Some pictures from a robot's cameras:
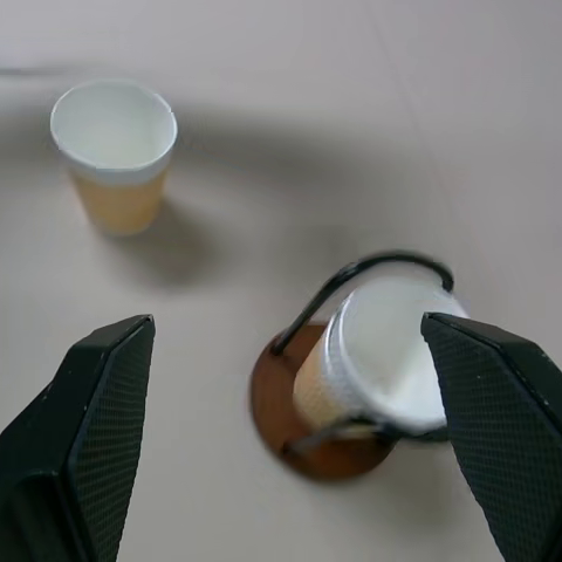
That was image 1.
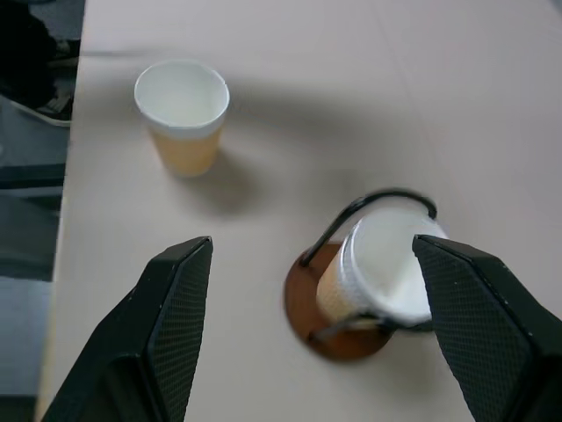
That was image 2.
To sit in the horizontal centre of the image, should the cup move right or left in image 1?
right

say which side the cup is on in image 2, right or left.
left

